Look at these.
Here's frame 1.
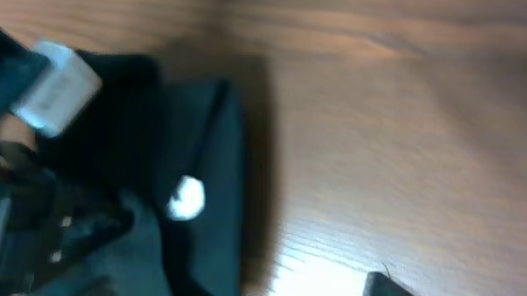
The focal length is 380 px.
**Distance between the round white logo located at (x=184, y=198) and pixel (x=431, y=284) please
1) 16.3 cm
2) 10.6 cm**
1)

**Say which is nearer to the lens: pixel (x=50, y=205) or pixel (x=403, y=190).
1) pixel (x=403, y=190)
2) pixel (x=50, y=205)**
2)

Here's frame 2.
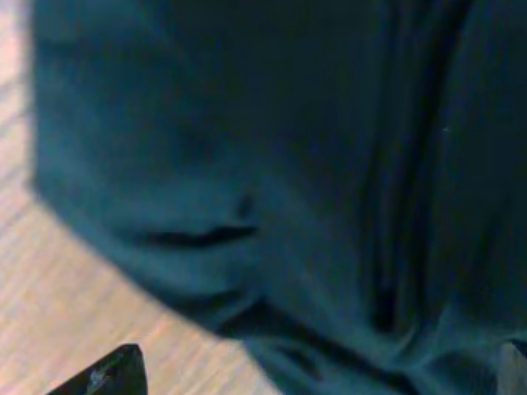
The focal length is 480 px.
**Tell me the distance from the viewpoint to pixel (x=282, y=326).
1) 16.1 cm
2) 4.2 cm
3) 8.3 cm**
1)

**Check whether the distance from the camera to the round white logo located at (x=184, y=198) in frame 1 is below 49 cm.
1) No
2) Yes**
2)

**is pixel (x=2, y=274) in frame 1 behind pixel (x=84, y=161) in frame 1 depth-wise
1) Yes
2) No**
2)

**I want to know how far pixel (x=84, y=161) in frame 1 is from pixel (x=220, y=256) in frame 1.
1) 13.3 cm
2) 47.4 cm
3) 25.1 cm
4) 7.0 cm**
1)

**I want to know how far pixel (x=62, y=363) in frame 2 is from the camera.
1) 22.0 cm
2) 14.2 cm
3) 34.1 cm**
1)

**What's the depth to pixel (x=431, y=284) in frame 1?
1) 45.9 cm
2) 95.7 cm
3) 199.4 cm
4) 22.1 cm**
4)

